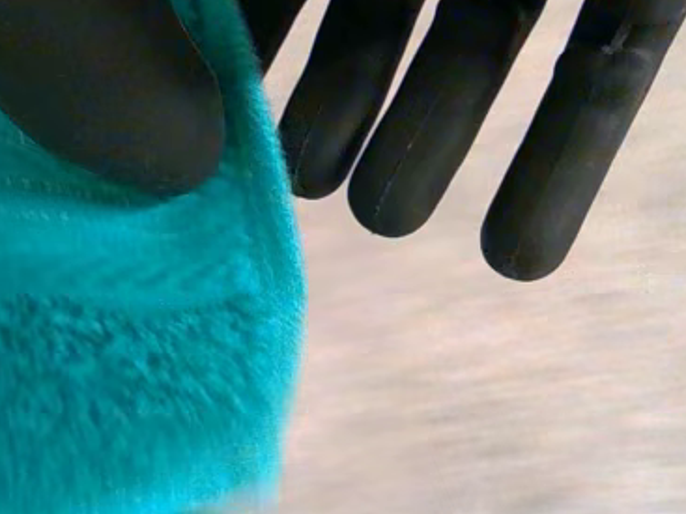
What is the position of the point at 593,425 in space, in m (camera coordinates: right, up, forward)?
(0.200, -0.135, 0.601)

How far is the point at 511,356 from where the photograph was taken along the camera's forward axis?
597 mm

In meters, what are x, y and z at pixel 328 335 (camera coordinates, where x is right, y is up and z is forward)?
(-0.013, -0.066, 0.618)

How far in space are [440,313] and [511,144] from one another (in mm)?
143

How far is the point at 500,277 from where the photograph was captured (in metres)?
0.584

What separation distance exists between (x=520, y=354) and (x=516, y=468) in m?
0.101

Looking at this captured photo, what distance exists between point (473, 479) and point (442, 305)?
0.155 metres

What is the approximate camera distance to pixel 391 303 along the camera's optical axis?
602mm

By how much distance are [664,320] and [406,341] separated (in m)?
0.197

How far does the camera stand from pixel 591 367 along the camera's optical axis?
59.0 cm

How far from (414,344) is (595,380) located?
0.144m

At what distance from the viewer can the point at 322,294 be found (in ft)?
1.999

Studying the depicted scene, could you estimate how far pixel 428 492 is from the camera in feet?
2.092

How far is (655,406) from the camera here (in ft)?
1.933

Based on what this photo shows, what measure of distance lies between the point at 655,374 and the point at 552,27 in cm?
27.7

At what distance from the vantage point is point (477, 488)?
0.630m

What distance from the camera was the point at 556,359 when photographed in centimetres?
59.3

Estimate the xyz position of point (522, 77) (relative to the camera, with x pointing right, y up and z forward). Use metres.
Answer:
(0.131, 0.131, 0.547)
